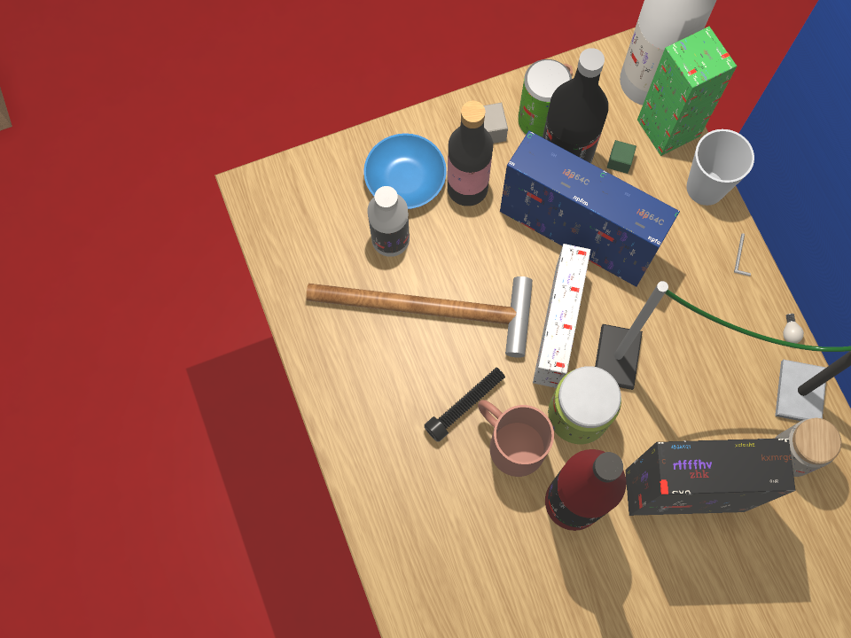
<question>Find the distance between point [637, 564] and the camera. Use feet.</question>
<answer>4.6 ft</answer>
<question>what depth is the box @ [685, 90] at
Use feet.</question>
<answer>4.6 ft</answer>
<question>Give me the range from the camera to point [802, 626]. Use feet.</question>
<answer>4.5 ft</answer>
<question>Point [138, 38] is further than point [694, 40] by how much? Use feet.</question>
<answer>4.1 ft</answer>
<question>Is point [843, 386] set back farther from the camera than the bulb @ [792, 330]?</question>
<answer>Yes</answer>
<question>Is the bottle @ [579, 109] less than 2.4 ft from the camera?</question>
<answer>No</answer>
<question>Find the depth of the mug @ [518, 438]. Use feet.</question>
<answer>4.7 ft</answer>
